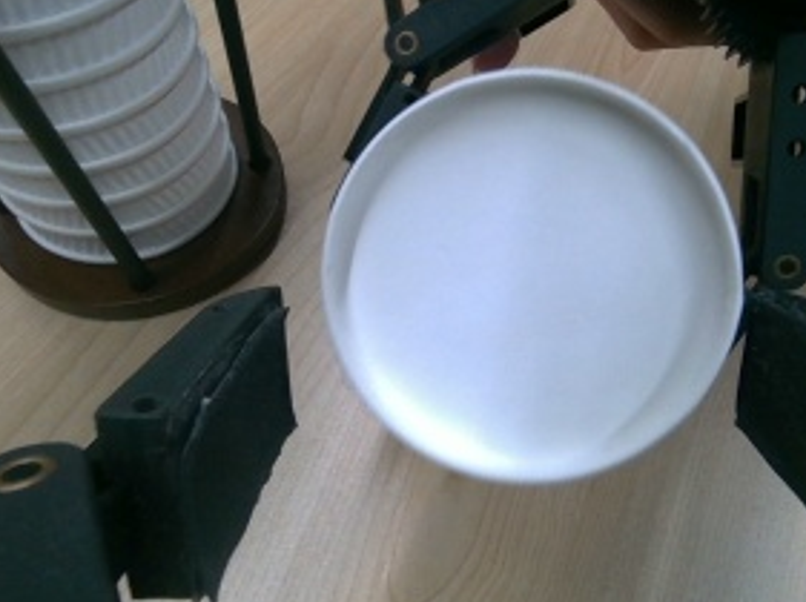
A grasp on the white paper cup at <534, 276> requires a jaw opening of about 57 millimeters.
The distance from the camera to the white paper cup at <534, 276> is 88 millimeters.
